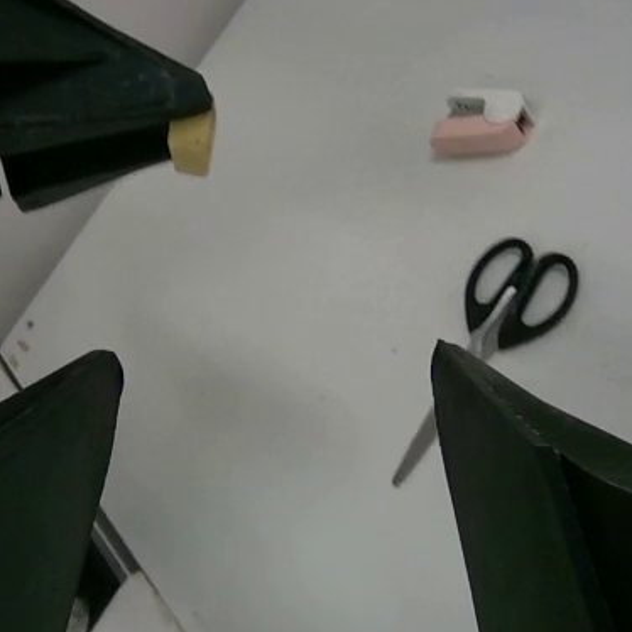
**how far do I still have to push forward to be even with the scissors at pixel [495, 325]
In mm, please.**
approx. 137 millimeters

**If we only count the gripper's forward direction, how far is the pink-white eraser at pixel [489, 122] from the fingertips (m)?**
approx. 0.264 meters

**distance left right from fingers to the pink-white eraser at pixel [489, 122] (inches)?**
right: 5.0 inches

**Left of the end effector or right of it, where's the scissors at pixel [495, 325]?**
right

